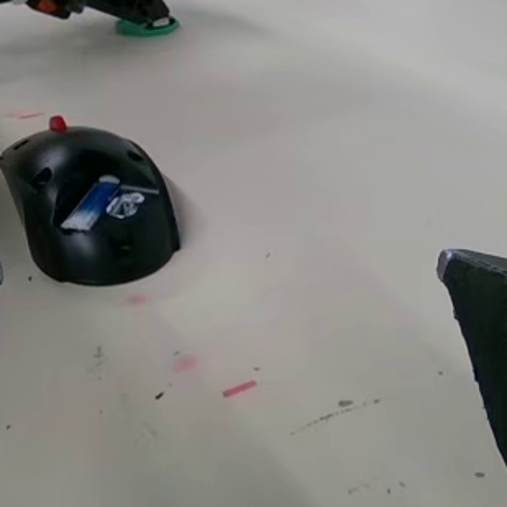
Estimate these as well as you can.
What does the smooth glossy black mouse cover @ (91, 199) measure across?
5.7 centimetres

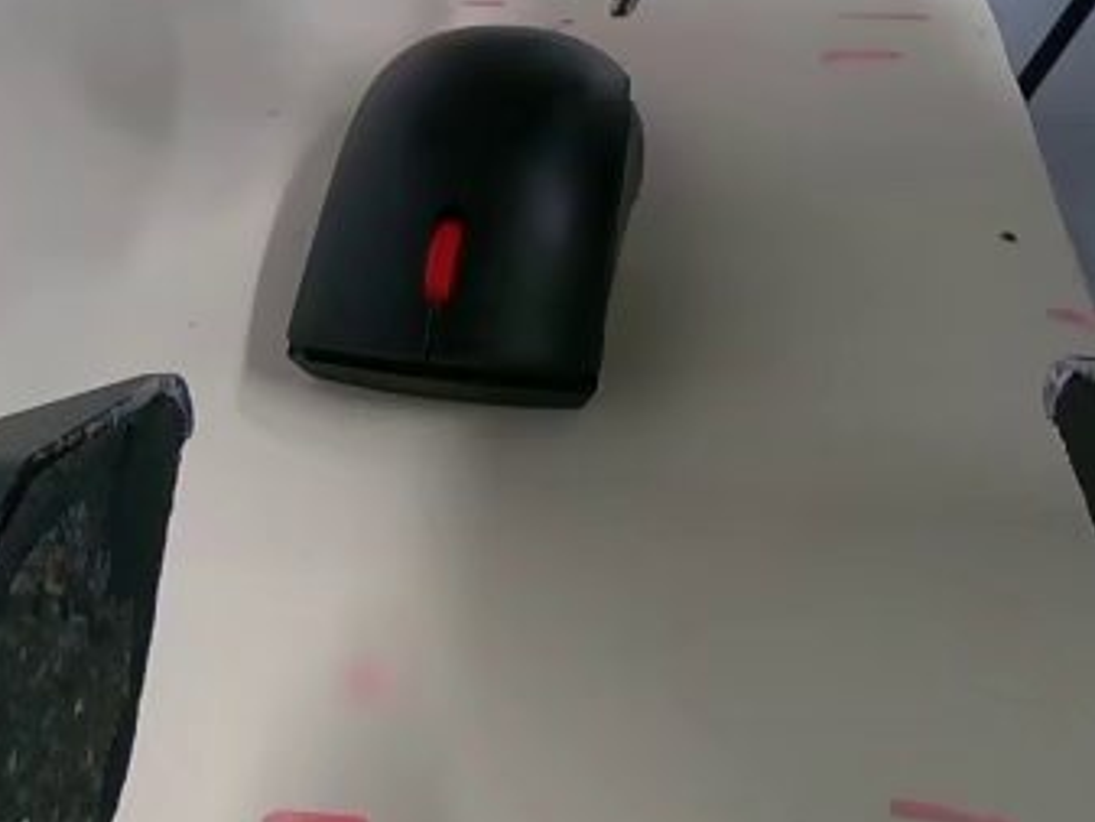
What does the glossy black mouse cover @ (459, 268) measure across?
5.8 centimetres

